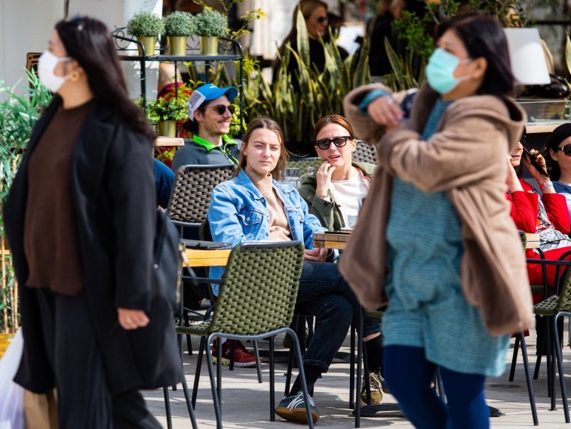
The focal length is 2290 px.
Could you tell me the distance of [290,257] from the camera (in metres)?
9.38

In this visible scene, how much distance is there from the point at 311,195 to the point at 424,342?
510 centimetres

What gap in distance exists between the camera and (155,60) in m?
15.6

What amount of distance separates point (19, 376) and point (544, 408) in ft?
14.3

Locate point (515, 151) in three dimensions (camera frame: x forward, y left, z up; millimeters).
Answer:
(12289, -1234, 338)

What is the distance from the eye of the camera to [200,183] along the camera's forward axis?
1251cm

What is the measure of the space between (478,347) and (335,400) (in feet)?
15.0

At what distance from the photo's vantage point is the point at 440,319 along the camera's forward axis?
655 centimetres

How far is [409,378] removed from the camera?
21.7 ft

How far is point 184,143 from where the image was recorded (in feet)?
50.0

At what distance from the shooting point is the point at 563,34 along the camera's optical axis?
34437 millimetres

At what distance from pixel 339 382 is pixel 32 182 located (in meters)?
5.36

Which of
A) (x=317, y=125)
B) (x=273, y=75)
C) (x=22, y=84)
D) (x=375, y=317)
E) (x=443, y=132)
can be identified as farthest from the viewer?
(x=273, y=75)

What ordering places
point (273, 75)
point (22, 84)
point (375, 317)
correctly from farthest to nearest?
point (273, 75)
point (22, 84)
point (375, 317)

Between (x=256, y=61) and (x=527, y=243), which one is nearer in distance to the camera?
(x=527, y=243)

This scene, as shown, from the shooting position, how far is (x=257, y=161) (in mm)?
10891

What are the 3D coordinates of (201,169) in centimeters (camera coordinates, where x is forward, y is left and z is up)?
(1246, 46, 24)

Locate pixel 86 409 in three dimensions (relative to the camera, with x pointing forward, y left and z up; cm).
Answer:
(662, 58, -56)

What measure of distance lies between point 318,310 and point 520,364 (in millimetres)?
2768

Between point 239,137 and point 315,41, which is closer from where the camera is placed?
point 239,137

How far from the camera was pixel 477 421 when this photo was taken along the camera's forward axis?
662 cm

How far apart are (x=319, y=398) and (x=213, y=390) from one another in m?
1.91
